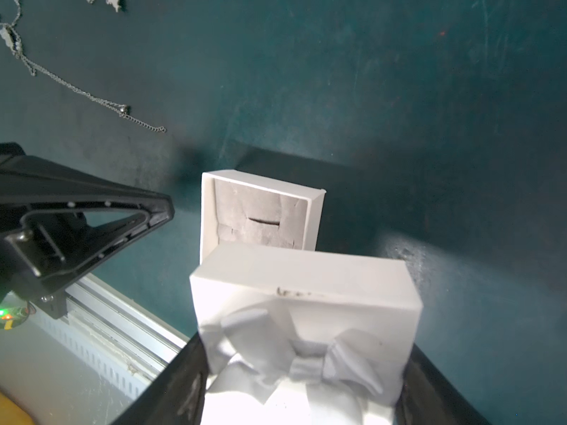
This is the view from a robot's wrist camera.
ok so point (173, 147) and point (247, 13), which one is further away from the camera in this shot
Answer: point (173, 147)
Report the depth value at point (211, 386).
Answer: about 8.3 cm
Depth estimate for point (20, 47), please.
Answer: about 24.8 cm
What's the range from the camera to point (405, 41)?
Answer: about 11.8 cm
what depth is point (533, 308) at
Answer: about 12.1 cm
